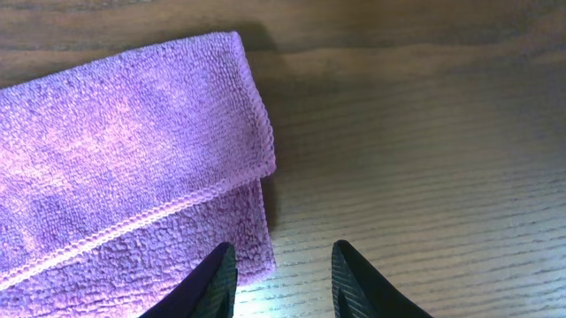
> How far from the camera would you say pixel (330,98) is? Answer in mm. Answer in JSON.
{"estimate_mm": 140}
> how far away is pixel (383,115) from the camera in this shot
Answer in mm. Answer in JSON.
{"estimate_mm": 142}
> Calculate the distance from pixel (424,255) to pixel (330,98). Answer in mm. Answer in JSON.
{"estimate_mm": 93}
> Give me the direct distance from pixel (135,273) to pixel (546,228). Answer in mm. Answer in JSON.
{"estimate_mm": 202}
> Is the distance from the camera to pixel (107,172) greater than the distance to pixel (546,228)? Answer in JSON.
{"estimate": false}
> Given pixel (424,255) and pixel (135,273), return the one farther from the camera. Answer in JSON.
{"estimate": "pixel (424,255)"}
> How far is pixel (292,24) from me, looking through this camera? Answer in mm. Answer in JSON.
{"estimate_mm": 138}
